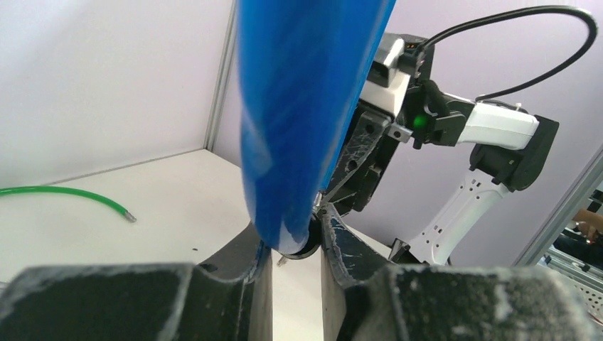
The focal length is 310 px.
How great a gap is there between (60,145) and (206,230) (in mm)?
375

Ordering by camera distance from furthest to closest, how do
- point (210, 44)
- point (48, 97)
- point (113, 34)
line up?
point (210, 44) → point (113, 34) → point (48, 97)

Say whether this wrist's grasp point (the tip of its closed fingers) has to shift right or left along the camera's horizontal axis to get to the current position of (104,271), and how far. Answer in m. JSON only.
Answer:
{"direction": "left", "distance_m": 0.021}

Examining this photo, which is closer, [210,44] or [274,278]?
[274,278]

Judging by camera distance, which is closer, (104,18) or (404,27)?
(104,18)

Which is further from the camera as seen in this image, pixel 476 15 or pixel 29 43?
pixel 476 15

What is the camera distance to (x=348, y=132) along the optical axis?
25.6 centimetres

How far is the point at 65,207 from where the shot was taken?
61.9 centimetres

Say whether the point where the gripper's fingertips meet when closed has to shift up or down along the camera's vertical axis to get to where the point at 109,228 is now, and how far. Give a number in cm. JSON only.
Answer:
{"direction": "down", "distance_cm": 9.5}

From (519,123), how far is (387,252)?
511 millimetres

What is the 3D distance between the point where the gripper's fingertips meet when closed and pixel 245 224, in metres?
0.631

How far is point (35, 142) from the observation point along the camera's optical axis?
62.7 centimetres

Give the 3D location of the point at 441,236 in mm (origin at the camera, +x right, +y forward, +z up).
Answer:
(248, 542, -117)

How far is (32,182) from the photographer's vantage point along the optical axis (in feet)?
2.148

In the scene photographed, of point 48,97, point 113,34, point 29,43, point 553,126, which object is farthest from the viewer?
point 113,34

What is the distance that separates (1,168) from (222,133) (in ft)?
1.968

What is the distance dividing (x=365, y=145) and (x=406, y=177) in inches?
26.00

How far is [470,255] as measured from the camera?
0.842 meters

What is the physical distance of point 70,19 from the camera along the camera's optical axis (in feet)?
1.938

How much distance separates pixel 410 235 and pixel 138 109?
83.8 centimetres

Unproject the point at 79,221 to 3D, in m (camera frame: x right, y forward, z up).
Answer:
(-0.438, 0.595, -0.098)

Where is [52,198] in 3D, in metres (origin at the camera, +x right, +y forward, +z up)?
(-0.520, 0.629, -0.056)

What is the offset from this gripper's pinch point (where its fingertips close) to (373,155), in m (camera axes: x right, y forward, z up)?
(0.063, 0.117, 0.031)

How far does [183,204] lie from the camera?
748 millimetres

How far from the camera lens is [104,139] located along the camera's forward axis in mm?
758

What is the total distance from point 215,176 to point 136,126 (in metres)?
0.253

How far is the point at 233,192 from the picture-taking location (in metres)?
0.878
